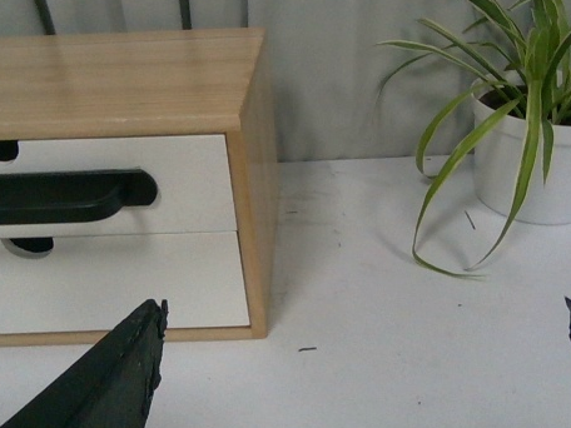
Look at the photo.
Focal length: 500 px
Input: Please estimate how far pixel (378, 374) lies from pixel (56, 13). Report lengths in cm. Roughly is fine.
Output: Around 51 cm
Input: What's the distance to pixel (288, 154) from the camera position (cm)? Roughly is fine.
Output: Around 70 cm
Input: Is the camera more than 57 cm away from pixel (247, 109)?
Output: No
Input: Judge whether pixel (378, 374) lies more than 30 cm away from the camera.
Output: Yes
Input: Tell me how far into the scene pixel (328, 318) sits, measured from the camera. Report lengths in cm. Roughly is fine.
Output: Around 46 cm
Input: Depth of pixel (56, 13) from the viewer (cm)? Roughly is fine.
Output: Around 55 cm
